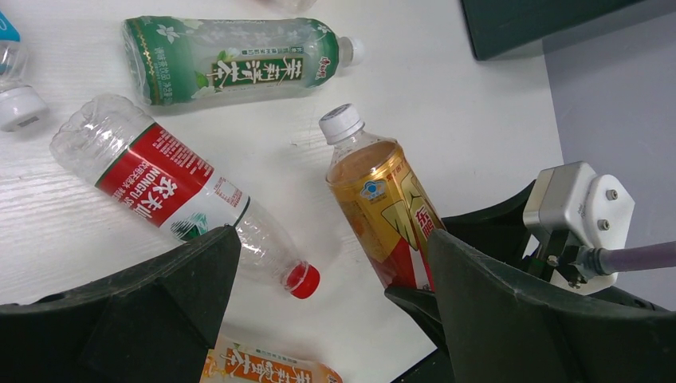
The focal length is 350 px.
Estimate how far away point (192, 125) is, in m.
0.31
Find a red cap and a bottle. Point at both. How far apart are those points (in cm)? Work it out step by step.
Red cap: at (304, 277), depth ~ 31.4 cm
Bottle: at (111, 145), depth ~ 22.4 cm
Offset in the image plane ~ 15.8 cm
Depth offset = 31.4 - 22.4 = 9.0 cm
Straight-line distance = sqrt(offset in the image plane**2 + depth offset**2) = sqrt(15.8**2 + 9.0**2) = 18.2 cm
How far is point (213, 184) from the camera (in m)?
0.26
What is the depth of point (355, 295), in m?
0.40
